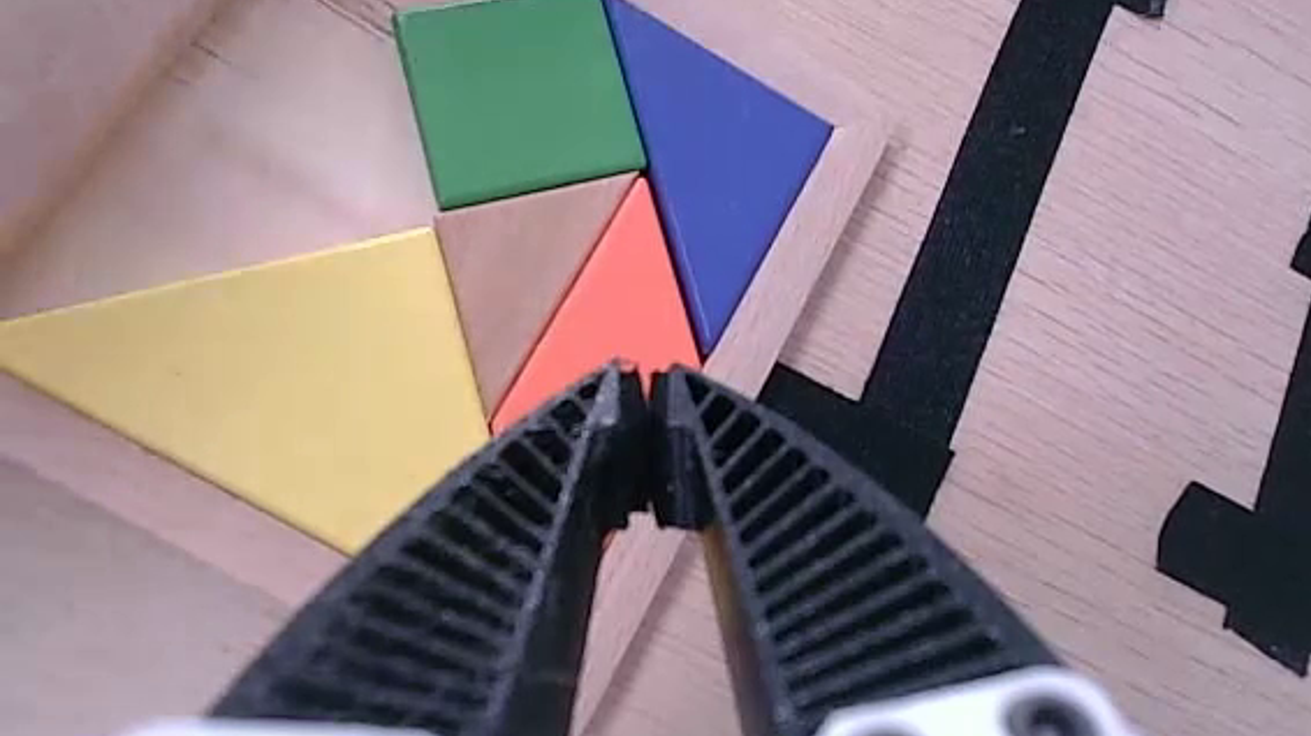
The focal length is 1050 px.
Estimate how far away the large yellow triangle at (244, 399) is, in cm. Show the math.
True span ~ 3.7 cm
Opposite edges: (216, 274), (269, 511)
Apparent span = sqrt((269 - 216)**2 + (511 - 274)**2) = 243 px
Distance = focal length * true span / apparent span = 1050 * 3.7 / 243 = 16.0 cm
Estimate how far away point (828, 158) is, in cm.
19.2
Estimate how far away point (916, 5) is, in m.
0.210
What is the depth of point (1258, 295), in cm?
21.1
